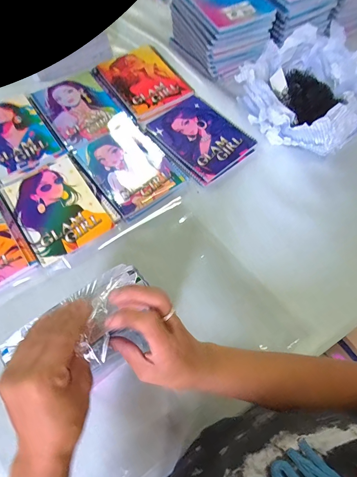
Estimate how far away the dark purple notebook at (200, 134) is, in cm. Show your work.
Endpoints: (168, 110), (233, 166)
Physical size ~ 18.5 cm
Size in pixels = sqrt((233 - 168)**2 + (166 - 110)**2) = 86 px
Focal length ~ 290 px
Distance = focal length * physical size / size in pixels = 290 * 18.5 / 86 = 62.4 cm
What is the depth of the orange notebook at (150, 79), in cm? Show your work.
Endpoints: (94, 70), (193, 93)
Physical size ~ 24.3 cm
Size in pixels = sqrt((193 - 94)**2 + (93 - 70)**2) = 102 px
Distance = focal length * physical size / size in pixels = 290 * 24.3 / 102 = 69.1 cm
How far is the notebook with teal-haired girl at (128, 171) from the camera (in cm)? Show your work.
Endpoints: (107, 121), (171, 191)
Physical size ~ 19.3 cm
Size in pixels = sqrt((171 - 107)**2 + (191 - 121)**2) = 95 px
Distance = focal length * physical size / size in pixels = 290 * 19.3 / 95 = 58.9 cm
